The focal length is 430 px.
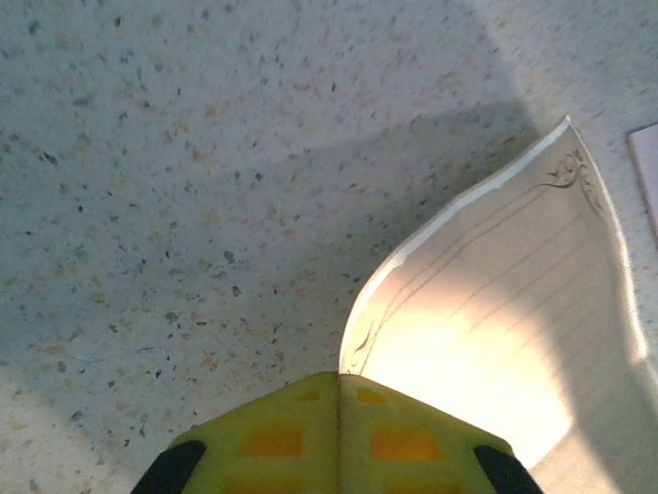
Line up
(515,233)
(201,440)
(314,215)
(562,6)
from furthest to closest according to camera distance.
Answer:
1. (562,6)
2. (515,233)
3. (314,215)
4. (201,440)

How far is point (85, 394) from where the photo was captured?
13.1cm

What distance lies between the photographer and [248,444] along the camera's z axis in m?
0.071

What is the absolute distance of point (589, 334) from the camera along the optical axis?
19.6 cm

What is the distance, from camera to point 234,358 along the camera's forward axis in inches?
5.75

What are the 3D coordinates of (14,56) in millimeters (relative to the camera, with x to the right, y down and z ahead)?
(-95, -57, 128)

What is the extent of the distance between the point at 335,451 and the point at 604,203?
0.652ft

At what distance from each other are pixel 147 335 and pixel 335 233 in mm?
73

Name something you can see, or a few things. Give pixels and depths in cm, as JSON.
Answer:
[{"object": "table", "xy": [233, 219], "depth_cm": 14.7}]

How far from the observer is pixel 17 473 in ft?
0.409

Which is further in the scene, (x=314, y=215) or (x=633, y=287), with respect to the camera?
(x=633, y=287)

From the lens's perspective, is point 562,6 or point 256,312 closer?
point 256,312

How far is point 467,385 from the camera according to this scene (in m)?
0.174

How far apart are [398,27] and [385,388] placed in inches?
5.80

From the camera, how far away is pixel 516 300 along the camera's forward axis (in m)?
0.181

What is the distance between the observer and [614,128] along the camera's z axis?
21.0 centimetres

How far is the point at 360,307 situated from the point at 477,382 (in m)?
0.063

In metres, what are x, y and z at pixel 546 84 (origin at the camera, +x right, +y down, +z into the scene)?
(0.101, -0.076, 0.196)
